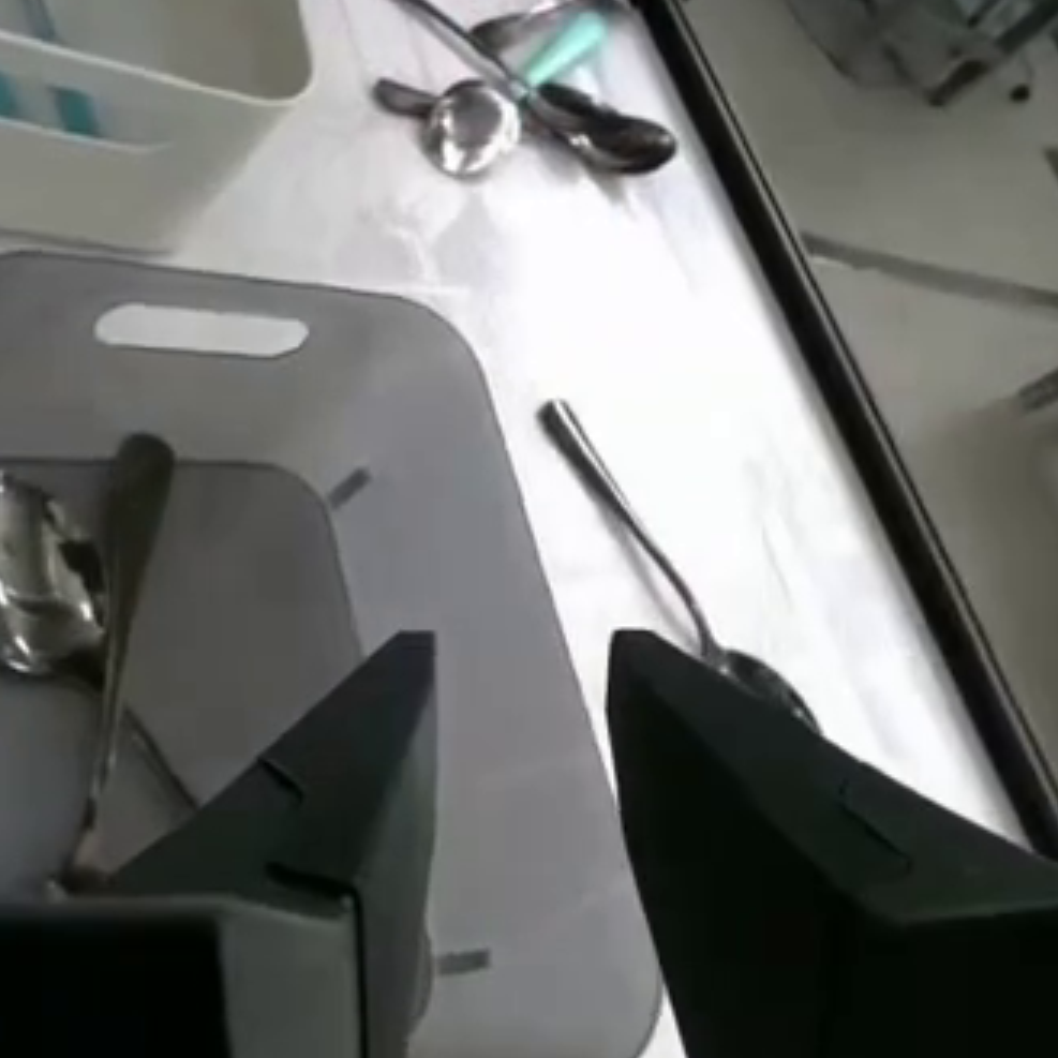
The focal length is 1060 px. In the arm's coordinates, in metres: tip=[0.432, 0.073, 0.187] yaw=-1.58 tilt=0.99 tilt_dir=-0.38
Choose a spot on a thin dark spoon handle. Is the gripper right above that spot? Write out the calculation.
Thin dark spoon handle: pixel (564, 429)
Going straight down, the gripper lands at: (116, 938)
Offset right in the picture ≈ 0.147 m
Offset up in the picture ≈ 0.205 m
Picture right, in the arm's axes = (cos(yaw), sin(yaw)) = (cos(-1.58), sin(-1.58)) = (-0.009, -1.000)
Picture up, in the arm's axes = (-sin(yaw), cos(yaw)) = (1.000, -0.009)
Move = offset right * picture right + offset up * picture up = 0.147 * (-0.009, -1.000) + 0.205 * (1.000, -0.009) = (0.204, -0.149) m
Goal = tip + move = (0.432, 0.073) + (0.204, -0.149) = (0.636, -0.076) m
Length of the move = sqrt(0.204^2 + (-0.149)^2) = 0.253 m
Lined up (within 0.02 m)? 0.253 >= 0.02, so no
